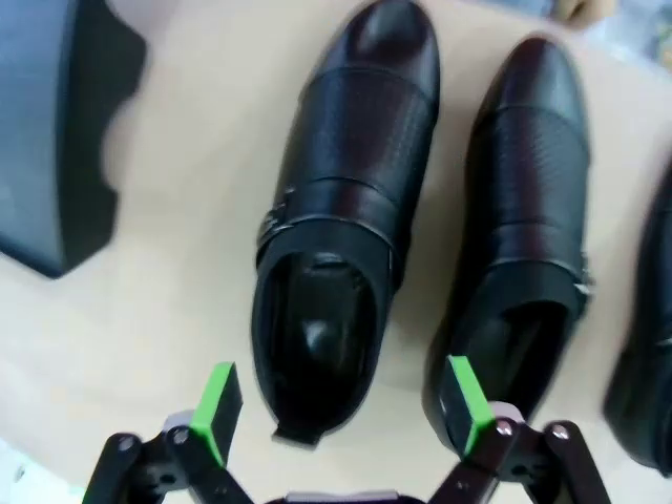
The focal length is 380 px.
In camera coordinates, point x=332, y=126 has a depth of 188 mm.
The vector from point x=332, y=126 to point x=82, y=389 has a length of 356 mm.
The picture puts point x=568, y=337 at a depth of 168 mm.
From the lens, point x=344, y=142 is about 184 mm away.
The straight-line distance between point x=344, y=142 and point x=606, y=108 is 209 mm.
From the lens, point x=606, y=108 is about 220 mm away.
Measured point to point, point x=330, y=53 and point x=85, y=380 are 369 mm apart.
